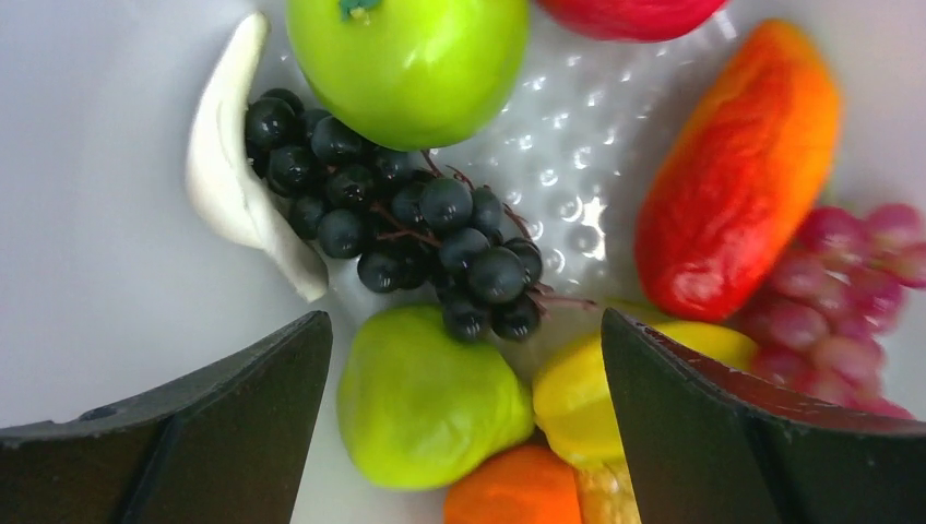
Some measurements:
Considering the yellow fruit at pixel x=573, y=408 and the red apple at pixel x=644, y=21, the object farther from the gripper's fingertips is the red apple.
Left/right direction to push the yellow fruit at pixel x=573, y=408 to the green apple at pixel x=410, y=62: left.
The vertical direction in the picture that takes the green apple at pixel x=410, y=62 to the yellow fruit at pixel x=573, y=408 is down.
